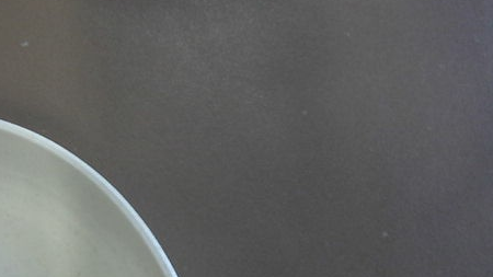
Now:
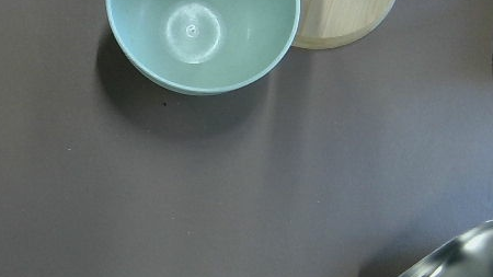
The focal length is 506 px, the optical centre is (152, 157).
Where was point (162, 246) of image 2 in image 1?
[259, 159]
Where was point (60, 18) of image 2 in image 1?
out of view
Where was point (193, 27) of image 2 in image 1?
out of view
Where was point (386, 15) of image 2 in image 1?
out of view
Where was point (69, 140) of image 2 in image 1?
[21, 32]
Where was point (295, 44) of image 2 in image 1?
out of view
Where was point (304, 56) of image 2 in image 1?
out of view
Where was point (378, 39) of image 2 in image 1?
out of view
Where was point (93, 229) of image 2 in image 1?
[111, 171]
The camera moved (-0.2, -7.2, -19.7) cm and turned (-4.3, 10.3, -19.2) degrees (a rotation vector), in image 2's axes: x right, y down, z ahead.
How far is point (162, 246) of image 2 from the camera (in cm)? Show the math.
Match in image 1: (259, 159)
Lens distortion: small
With the camera's turn undone = (259, 159) rotated by (4.3, -10.3, 19.2) degrees = (168, 141)
Disparity in y = 141 - 246 = -105 px
Pixels from centre = 141 - 157 = -16 px
Depth = (focal length * move down - pixels from centre * move ahead) / disparity = (506 * (-7.2) - (-16) * (-19.7)) / (-105) = (-3643.2 - 315.2) / (-105) = -3958.4 / (-105) = 37.7 cm
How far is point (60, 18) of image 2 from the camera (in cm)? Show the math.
Match in image 1: out of view, so can't triangulate
Estimated depth ≈ 39.8 cm
